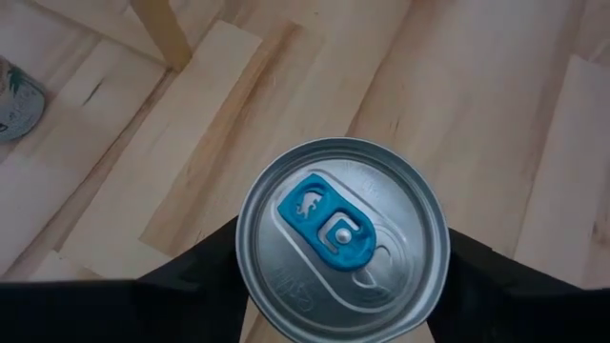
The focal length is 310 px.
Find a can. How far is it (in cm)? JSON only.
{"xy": [341, 238], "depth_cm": 7.4}
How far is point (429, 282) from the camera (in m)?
0.072
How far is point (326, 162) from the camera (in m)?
0.081
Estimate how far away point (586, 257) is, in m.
0.210
